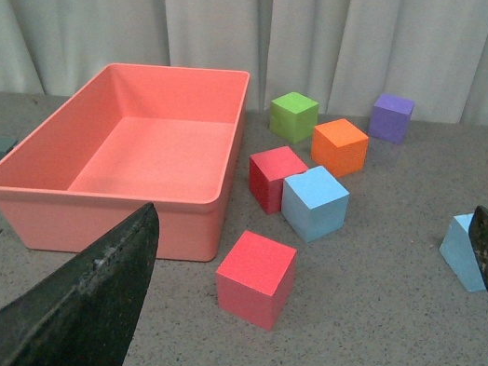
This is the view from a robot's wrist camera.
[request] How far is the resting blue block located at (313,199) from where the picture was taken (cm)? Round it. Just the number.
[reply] 43
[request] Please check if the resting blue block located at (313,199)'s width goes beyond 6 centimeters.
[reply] yes
